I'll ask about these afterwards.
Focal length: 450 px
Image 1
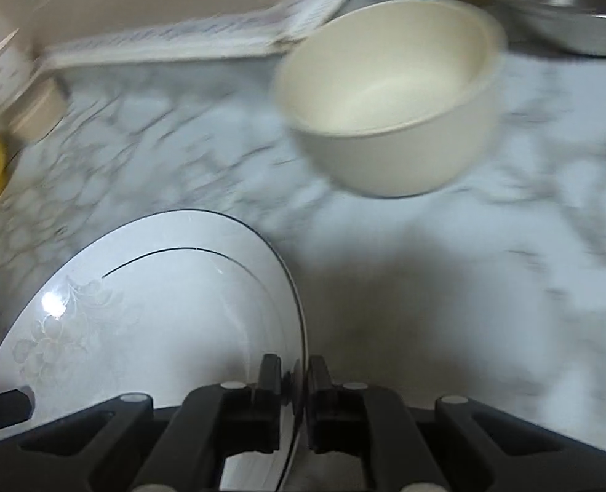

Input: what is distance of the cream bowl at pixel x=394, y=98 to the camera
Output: 10.2 inches.
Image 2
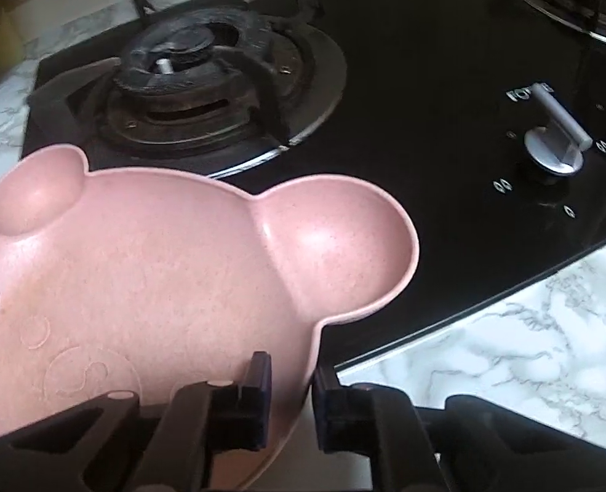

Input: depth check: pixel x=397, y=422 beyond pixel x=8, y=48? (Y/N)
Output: N.
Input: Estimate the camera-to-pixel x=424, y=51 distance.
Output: 12.5 inches.
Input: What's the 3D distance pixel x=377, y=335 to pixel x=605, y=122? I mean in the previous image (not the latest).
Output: 6.8 inches.
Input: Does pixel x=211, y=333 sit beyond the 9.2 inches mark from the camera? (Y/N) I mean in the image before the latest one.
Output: N.
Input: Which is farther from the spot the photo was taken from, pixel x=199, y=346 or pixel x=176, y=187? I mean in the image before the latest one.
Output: Pixel x=176, y=187.
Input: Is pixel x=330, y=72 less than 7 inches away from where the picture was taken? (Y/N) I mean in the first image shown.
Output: N.
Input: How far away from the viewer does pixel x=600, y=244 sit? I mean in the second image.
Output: 8.1 inches.
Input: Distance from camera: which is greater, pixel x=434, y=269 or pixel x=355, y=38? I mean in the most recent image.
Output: Pixel x=355, y=38.
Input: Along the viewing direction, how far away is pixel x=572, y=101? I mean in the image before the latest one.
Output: 8.8 inches.
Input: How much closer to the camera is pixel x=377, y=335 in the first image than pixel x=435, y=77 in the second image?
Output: 3.8 inches.
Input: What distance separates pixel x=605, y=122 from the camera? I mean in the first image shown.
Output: 8.2 inches.
